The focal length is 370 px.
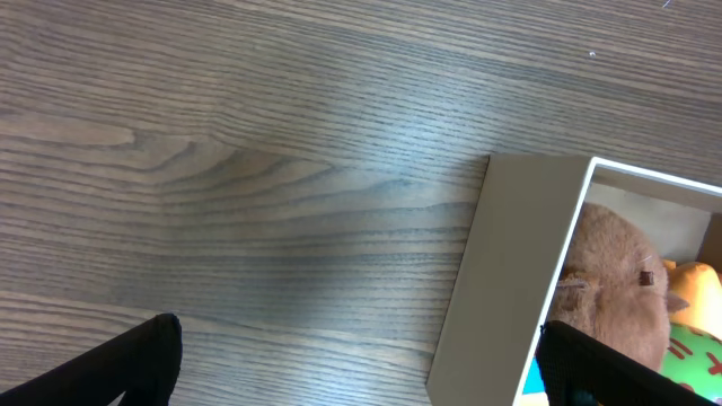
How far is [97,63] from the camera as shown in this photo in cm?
23.1

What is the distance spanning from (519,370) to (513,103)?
17.4cm

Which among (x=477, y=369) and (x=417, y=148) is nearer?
(x=477, y=369)

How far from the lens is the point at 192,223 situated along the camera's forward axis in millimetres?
250

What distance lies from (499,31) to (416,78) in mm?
65

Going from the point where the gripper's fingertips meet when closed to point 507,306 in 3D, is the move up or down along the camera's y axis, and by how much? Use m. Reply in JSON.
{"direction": "down", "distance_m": 0.021}

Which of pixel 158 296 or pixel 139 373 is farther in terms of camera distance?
pixel 158 296

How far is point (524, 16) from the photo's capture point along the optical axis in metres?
0.247

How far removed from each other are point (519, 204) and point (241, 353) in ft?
0.707

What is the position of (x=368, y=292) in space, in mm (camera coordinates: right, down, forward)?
(4, 64, 266)

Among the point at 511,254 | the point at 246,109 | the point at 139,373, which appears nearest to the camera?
the point at 139,373

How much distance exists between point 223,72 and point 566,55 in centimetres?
23.4

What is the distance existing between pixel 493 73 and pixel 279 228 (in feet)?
0.599

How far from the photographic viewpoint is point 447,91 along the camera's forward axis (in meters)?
0.251

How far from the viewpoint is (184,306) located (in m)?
0.257

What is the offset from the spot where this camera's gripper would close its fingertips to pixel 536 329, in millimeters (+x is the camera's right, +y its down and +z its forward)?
(81, 24, 72)

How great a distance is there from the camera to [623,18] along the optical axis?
0.830 ft

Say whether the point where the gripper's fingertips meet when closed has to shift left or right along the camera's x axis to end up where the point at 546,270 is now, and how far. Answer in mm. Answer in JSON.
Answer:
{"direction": "right", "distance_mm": 87}

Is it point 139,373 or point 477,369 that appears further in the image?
point 477,369

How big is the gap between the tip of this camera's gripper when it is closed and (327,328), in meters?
0.184

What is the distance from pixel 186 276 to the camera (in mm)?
254

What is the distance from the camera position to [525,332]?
174mm

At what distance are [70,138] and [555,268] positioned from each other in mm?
295

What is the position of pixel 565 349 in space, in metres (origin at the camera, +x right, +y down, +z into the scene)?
(0.047, 0.033, 0.083)

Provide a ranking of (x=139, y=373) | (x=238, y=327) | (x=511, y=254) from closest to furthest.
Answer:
(x=139, y=373)
(x=511, y=254)
(x=238, y=327)

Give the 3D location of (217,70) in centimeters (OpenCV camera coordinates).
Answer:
(-9.4, -8.7, 23.7)

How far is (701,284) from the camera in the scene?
21.9 cm
